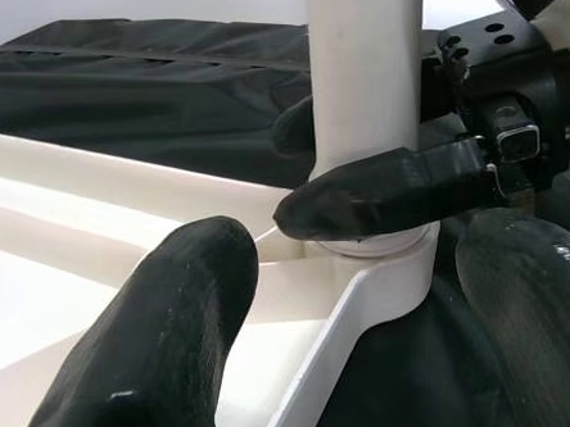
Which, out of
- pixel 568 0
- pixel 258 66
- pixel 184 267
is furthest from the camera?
pixel 258 66

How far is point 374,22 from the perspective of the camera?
0.520 feet

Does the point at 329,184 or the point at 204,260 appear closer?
the point at 204,260

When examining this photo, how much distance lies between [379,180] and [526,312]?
0.315 ft

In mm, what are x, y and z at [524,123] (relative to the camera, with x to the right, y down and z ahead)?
(73, -28, 157)

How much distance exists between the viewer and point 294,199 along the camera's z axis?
188 mm

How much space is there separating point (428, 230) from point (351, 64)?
0.231 ft

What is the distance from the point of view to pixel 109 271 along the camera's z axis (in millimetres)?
230

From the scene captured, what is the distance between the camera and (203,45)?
52.1cm

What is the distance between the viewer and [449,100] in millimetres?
193

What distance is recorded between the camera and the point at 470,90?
6.68 inches

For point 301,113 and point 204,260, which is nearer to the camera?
point 204,260

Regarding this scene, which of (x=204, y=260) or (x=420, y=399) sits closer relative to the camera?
(x=204, y=260)

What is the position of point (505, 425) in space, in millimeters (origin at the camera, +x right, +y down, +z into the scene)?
(73, 71, 172)

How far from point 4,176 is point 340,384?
0.24 meters

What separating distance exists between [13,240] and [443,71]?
209 millimetres

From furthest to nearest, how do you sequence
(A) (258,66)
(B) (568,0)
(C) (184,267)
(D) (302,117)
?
(A) (258,66), (D) (302,117), (B) (568,0), (C) (184,267)

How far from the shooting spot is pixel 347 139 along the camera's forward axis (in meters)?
0.18

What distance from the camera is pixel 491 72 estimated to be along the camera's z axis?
0.549ft

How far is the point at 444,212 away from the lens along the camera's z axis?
0.545 ft

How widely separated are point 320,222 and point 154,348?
12.1 cm

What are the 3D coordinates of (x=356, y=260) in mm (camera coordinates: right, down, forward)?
(26, 17, 192)
